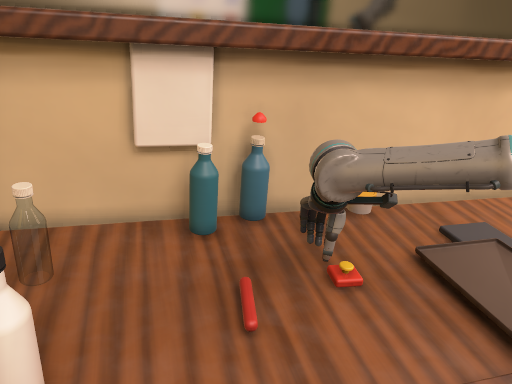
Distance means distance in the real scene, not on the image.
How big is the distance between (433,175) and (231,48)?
54.2 centimetres

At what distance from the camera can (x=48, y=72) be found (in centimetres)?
83.4

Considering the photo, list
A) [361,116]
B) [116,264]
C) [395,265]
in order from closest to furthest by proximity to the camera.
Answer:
1. [116,264]
2. [395,265]
3. [361,116]

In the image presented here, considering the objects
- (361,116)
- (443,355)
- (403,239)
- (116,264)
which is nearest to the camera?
(443,355)

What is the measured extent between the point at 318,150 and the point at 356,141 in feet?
1.632

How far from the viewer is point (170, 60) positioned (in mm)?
867

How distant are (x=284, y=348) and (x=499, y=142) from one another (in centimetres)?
41.3

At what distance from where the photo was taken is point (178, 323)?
677 mm

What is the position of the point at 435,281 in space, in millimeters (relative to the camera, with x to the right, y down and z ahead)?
(355, 177, 837)

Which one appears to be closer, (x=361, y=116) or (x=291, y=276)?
(x=291, y=276)

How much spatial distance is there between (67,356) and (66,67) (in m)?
0.547

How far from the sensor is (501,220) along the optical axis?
3.672 ft

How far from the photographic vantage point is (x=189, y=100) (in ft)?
2.989

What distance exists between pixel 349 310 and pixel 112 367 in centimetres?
39.3

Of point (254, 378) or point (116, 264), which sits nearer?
point (254, 378)

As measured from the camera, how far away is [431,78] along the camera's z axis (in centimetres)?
108.0

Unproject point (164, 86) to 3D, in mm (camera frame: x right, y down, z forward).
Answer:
(-191, -220, 885)

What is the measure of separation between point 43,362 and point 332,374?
40.5cm

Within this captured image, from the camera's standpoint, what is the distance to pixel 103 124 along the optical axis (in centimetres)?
90.3

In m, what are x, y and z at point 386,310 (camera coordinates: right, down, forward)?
(0.229, 0.208, 0.744)

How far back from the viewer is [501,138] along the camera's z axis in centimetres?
52.4

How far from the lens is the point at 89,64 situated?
2.784 ft

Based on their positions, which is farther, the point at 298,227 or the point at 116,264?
the point at 298,227
